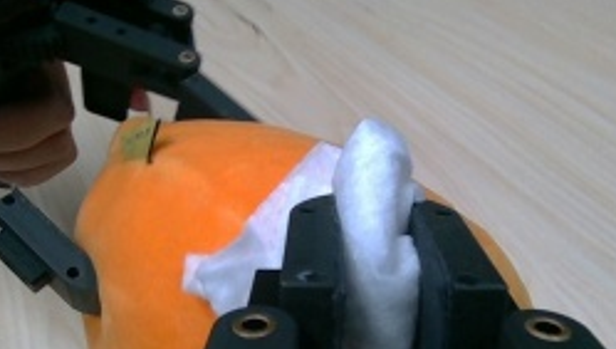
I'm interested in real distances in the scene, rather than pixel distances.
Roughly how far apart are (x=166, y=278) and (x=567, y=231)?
0.196 metres

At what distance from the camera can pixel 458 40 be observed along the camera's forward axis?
0.367m

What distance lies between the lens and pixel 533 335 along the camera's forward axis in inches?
2.54

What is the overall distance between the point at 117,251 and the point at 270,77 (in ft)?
0.801

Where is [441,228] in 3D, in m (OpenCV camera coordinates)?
(0.022, 0.009, 0.088)

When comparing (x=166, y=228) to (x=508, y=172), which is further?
(x=508, y=172)

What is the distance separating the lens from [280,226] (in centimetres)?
11.1

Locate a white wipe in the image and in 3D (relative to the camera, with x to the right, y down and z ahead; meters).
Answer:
(374, 201), at (0.012, 0.005, 0.094)

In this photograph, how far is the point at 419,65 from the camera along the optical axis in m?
0.351

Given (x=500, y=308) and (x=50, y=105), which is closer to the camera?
(x=500, y=308)

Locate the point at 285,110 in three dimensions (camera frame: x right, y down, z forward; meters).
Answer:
(-0.013, -0.039, 0.331)

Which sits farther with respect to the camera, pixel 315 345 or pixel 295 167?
pixel 295 167

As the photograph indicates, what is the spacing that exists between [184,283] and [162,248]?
0.013 metres

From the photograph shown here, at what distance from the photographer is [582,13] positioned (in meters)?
0.376

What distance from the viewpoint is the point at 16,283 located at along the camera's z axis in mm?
256

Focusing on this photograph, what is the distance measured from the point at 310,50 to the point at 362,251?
0.308 m

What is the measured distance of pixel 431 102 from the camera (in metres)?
0.321

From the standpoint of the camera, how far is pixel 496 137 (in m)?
0.293
